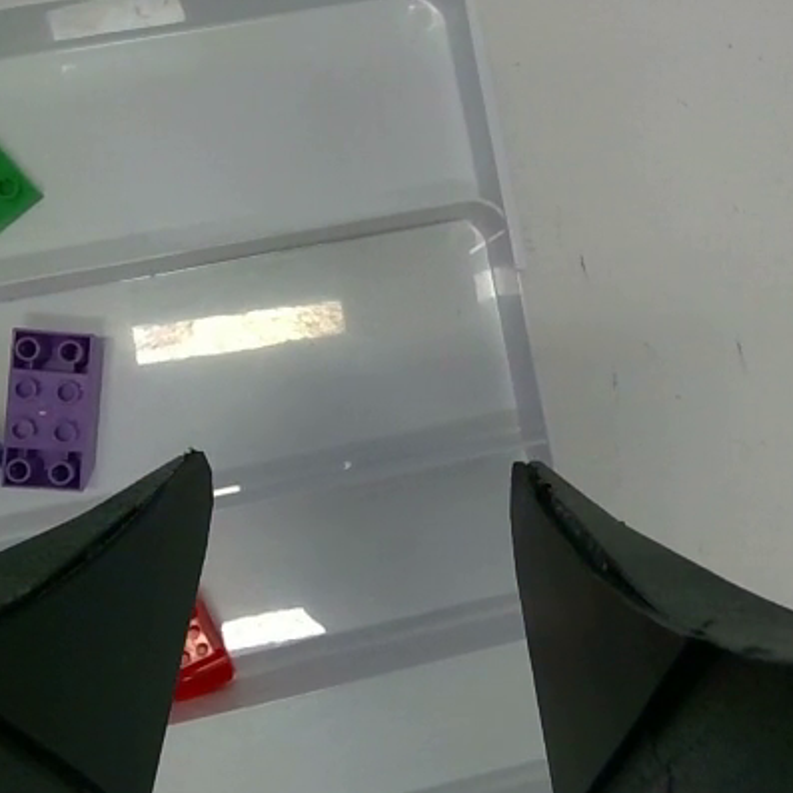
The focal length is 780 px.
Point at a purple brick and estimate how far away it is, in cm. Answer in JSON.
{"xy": [52, 410], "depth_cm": 30.9}
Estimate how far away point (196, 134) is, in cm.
33.5
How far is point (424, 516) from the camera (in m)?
0.348
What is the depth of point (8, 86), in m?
0.326
